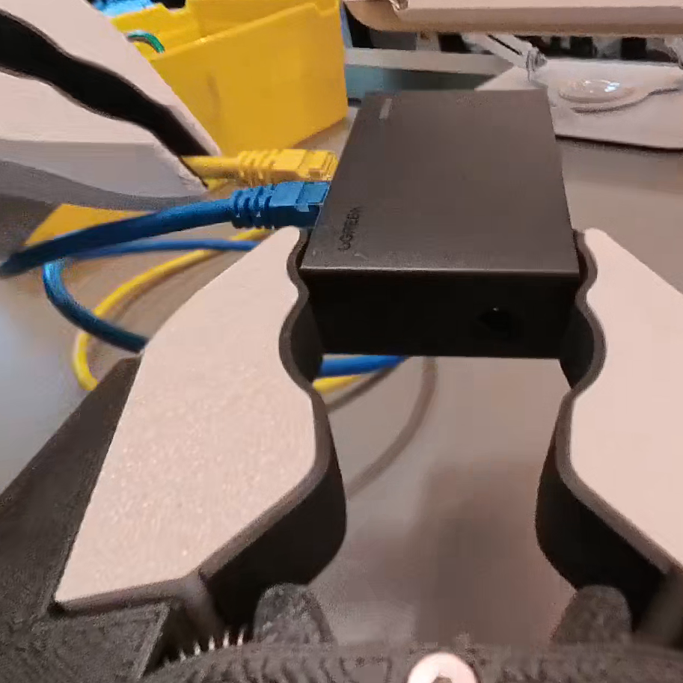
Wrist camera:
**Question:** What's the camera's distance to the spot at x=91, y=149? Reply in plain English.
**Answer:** I'd estimate 5.9 in.

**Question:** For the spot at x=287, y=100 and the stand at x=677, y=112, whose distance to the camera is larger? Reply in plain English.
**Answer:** It would be the spot at x=287, y=100.

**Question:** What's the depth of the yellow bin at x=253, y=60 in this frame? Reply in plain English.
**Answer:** I'd say 17.3 in.

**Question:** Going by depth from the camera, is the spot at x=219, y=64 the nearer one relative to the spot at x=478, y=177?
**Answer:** no

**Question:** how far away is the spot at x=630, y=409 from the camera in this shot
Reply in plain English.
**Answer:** 3.1 in from the camera.

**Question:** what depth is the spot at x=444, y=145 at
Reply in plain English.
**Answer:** The depth is 5.5 in.

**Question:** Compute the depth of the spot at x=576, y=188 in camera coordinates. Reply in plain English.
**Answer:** The camera is 13.8 in from the spot at x=576, y=188.

